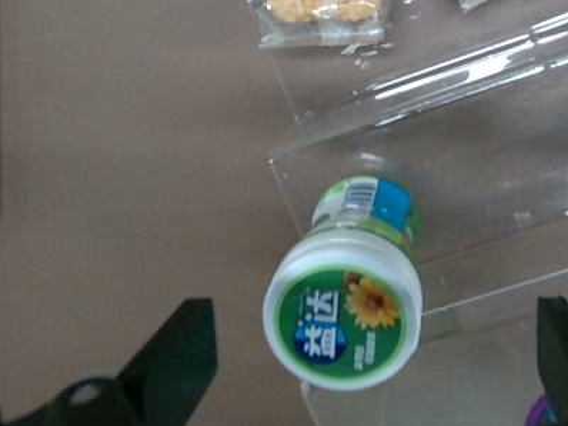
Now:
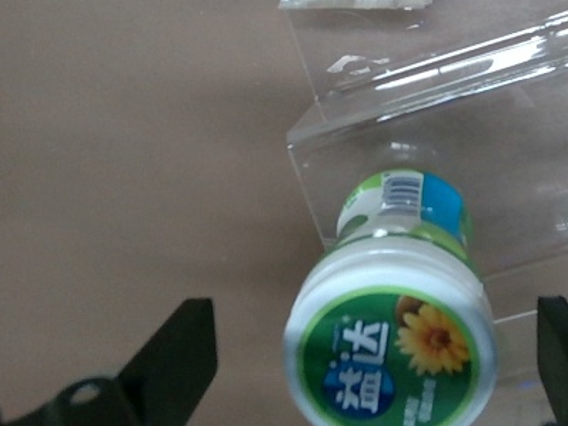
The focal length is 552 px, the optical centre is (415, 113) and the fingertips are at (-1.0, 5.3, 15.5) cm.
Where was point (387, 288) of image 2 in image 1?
[336, 266]
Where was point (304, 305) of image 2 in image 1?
[277, 281]
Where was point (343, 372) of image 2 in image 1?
[307, 329]
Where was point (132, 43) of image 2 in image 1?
[138, 76]
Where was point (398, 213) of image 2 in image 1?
[353, 212]
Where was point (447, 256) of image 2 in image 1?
[384, 242]
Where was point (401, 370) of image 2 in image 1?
[350, 326]
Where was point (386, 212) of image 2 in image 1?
[343, 211]
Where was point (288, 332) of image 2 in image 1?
[267, 301]
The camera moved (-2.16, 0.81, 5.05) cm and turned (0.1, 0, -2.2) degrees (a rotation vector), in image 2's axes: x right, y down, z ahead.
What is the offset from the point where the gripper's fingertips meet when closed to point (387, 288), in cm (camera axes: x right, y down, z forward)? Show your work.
Match in image 1: (336, 266)
Lens distortion: small
Corrected for the turn = (336, 266) rotated by (-0.1, 0, 2.2) degrees = (330, 264)
Parallax in x = 330 - 387 = -57 px
Pixels from centre = 330 - 415 = -85 px
Depth = (focal length * move right - pixels from centre * move ahead) / parallax = (552 * (-2.16) - (-85) * 5.05) / (-57) = (-1192.32 - (-429.25)) / (-57) = -763.07 / (-57) = 13.4 cm
Right of the camera = (x - centre x) * depth / focal length = (387 - 415) * 13.4 / 552 = -0.7 cm
Down from the camera = (y - centre y) * depth / focal length = (288 - 113) * 13.4 / 552 = 4.2 cm
Offset = (right, down, depth) - fingertips = (-0.7, 4.2, 13.4) - (-1.0, 5.3, 15.5) = (0.3, -1.1, -2.1) cm
Is that point where the fingertips would close? maybe
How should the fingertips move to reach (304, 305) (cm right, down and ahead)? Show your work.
Match in image 1: (277, 281)
Lens distortion: small
Corrected for the turn = (277, 281) rotated by (-0.1, 0, 2.2) degrees = (271, 277)
Parallax in x = 271 - 304 = -33 px
Pixels from centre = 271 - 415 = -144 px
Depth = (focal length * move right - pixels from centre * move ahead) / parallax = (552 * (-2.16) - (-144) * 5.05) / (-33) = (-1192.32 - (-727.2)) / (-33) = -465.12 / (-33) = 14.1 cm
Right of the camera = (x - centre x) * depth / focal length = (304 - 415) * 14.1 / 552 = -2.8 cm
Down from the camera = (y - centre y) * depth / focal length = (305 - 113) * 14.1 / 552 = 4.9 cm
Offset = (right, down, depth) - fingertips = (-2.8, 4.9, 14.1) - (-1.0, 5.3, 15.5) = (-1.8, -0.4, -1.4) cm
Is that point where the fingertips would close? yes
